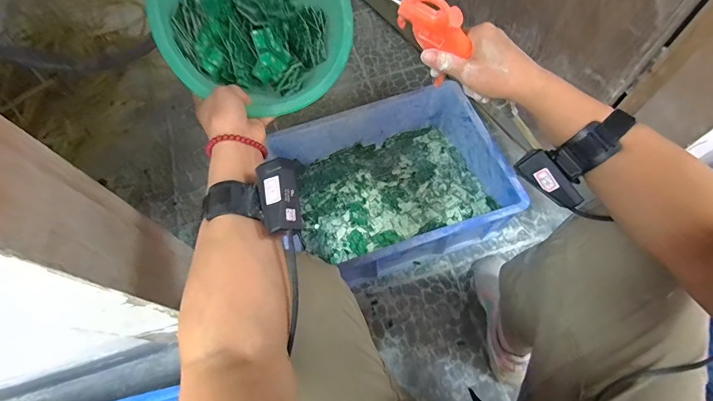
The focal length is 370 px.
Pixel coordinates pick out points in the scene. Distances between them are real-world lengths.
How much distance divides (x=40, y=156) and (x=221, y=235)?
22.8cm

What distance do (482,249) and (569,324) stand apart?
1.399 ft

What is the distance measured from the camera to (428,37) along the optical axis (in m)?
0.389

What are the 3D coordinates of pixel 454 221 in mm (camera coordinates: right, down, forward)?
(215, 46, 807)

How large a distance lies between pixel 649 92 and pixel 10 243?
0.878 meters

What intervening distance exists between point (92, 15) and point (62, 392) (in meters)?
1.276

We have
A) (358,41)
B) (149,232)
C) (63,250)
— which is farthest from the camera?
(358,41)

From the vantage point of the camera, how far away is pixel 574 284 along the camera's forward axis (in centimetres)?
42.0

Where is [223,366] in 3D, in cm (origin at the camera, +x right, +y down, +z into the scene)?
(-10.0, 12.5, 27.6)

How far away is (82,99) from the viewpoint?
110.8cm

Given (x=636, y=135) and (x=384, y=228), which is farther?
(x=384, y=228)

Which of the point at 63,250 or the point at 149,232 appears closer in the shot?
the point at 63,250

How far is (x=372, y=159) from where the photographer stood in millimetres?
936

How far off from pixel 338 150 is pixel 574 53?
0.530 m

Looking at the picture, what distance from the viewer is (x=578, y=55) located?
0.669 m

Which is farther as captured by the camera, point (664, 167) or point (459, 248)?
point (459, 248)

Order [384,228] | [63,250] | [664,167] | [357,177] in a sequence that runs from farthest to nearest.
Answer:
[357,177] → [384,228] → [63,250] → [664,167]

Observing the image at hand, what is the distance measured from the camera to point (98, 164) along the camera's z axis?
1.014 meters

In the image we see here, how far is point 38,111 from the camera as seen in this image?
1.066 meters

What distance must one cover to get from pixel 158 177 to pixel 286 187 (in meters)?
0.831

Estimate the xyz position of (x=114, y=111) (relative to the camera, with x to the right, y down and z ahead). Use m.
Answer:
(-0.730, -0.270, 1.109)

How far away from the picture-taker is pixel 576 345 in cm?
40.9

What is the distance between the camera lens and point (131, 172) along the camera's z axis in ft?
3.338
